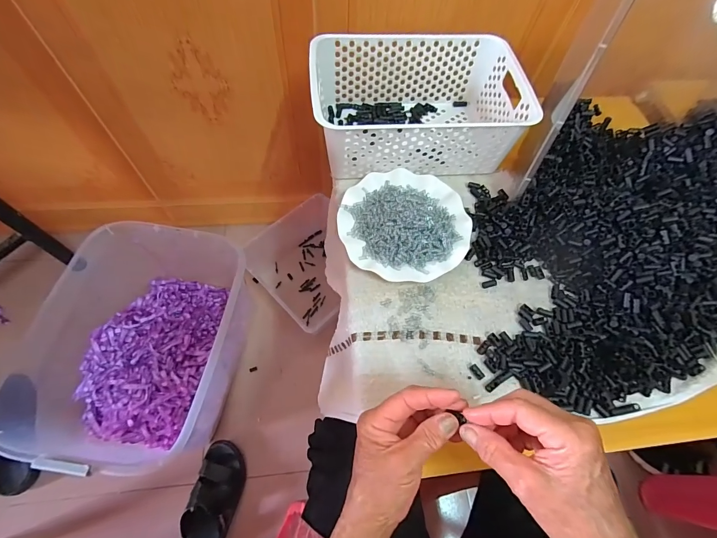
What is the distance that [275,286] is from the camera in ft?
3.192

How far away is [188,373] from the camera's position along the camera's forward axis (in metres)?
0.773

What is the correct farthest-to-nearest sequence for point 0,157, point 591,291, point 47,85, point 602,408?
point 0,157 → point 47,85 → point 591,291 → point 602,408

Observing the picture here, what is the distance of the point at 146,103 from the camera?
0.666 metres

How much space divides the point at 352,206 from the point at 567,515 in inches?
15.60

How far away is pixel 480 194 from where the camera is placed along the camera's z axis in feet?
1.720

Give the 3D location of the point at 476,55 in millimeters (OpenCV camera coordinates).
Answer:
(194, -350, 558)

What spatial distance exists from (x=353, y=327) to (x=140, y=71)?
0.602 metres

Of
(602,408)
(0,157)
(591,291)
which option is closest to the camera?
(602,408)

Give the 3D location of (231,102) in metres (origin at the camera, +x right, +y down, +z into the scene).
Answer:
(-0.257, -0.338, 0.688)

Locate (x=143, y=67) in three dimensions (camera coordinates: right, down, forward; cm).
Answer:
(-38.3, -35.9, 60.4)

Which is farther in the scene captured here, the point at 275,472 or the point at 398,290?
the point at 275,472

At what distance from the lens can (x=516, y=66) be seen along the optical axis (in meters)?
0.506

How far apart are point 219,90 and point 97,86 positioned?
211mm

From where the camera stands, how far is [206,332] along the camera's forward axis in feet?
2.795

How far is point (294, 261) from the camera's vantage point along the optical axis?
3.323 feet

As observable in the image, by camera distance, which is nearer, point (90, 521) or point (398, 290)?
point (398, 290)

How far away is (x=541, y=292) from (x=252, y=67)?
0.625 meters

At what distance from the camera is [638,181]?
50.4cm

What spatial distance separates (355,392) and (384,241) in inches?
7.62

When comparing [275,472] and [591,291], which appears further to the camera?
[275,472]

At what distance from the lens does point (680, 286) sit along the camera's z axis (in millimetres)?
425

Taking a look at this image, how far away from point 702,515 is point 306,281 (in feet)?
3.347
